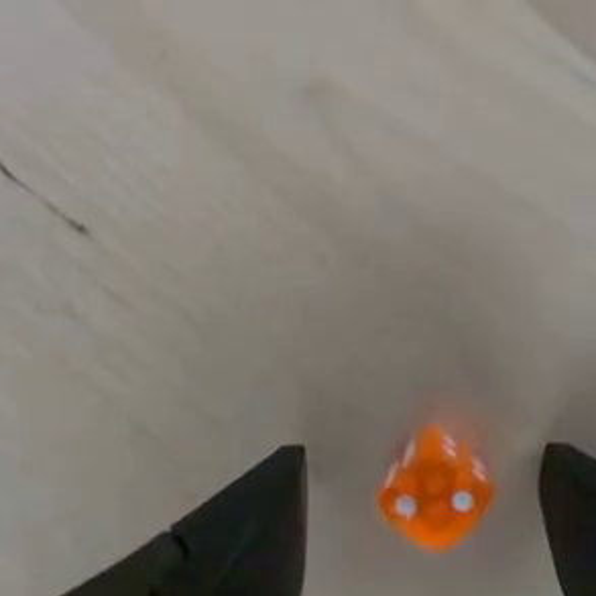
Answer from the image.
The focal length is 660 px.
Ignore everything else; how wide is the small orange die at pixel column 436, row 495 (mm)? It measures about 16 millimeters.
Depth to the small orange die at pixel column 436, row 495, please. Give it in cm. It's 10.1 centimeters away.
